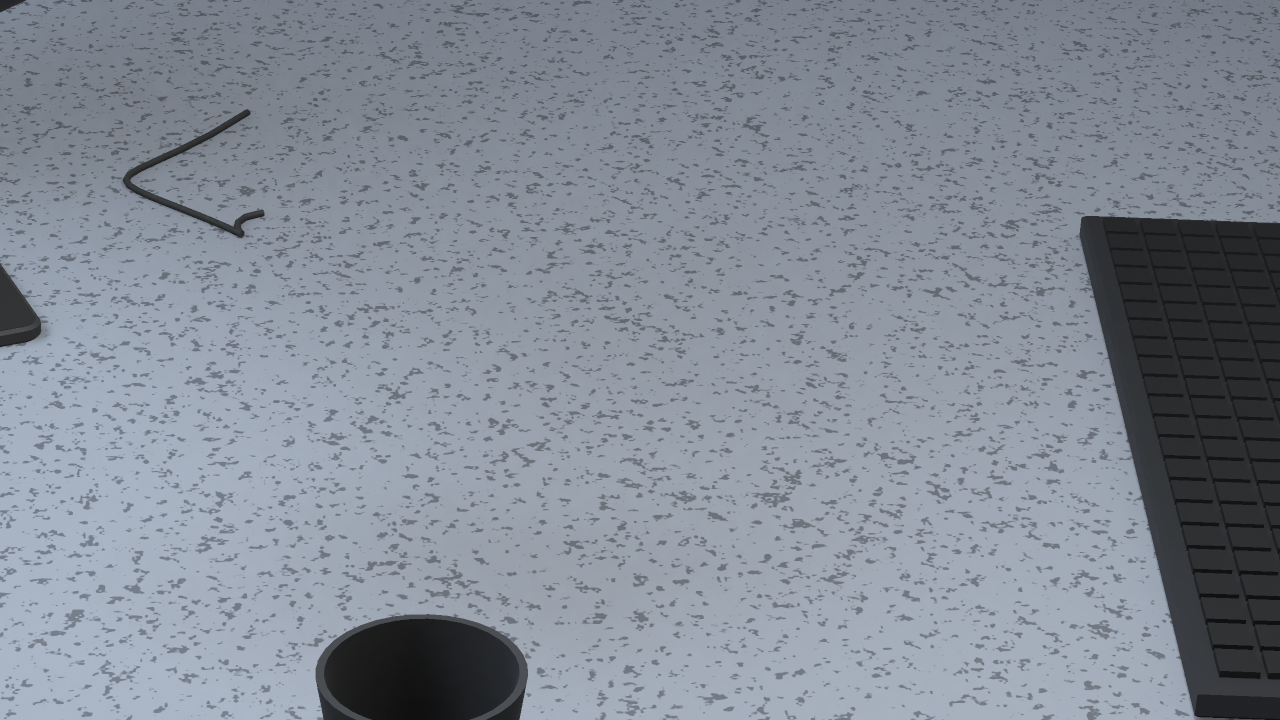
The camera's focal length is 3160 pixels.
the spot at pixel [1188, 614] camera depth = 4.2 ft.
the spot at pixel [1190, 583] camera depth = 4.3 ft.
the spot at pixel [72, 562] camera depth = 4.3 ft.
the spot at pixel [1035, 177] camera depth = 5.5 ft.
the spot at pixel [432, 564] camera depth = 4.3 ft.
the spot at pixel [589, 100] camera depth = 5.8 ft.
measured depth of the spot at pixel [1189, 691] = 4.1 ft.
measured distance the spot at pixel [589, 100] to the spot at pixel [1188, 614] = 1.9 ft.
